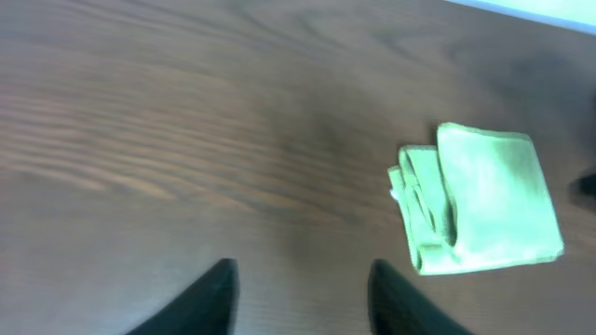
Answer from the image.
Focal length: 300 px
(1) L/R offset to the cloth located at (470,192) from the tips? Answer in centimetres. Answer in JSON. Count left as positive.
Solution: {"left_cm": -18.7}
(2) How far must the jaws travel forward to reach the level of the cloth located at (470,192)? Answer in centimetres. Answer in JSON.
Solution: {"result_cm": 21.6}
